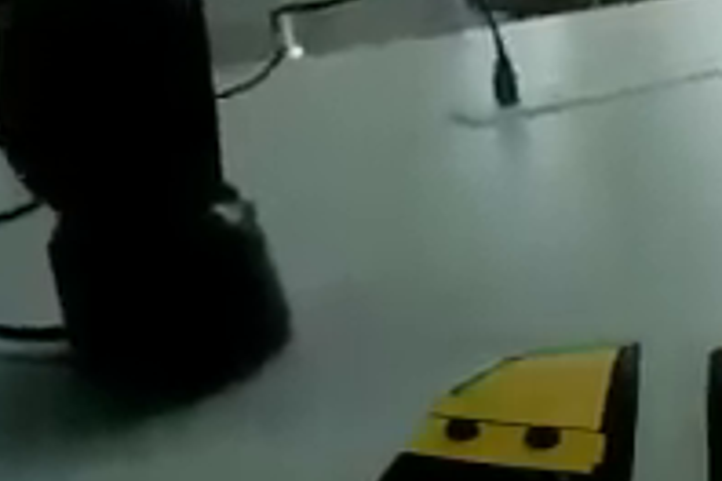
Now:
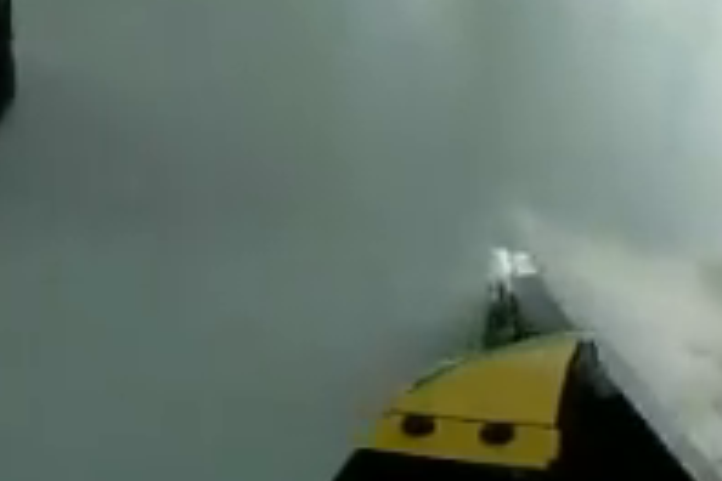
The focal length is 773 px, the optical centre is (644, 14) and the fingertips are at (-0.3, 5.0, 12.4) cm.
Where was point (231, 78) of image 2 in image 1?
[465, 247]
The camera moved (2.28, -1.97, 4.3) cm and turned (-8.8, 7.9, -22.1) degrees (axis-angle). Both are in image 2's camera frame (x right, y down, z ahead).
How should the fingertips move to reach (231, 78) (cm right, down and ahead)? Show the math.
Match in image 1: (465, 247)
Lens distortion: too large to triangulate
Depth ≈ 29.3 cm
Right of the camera ≈ -17.5 cm
Down from the camera ≈ 2.7 cm
Offset = (right, down, depth) − fingertips = (-17.5, 2.7, 29.3) − (-0.3, 5.0, 12.4) = (-17.2, -2.3, 16.9) cm
Between the fingers? no
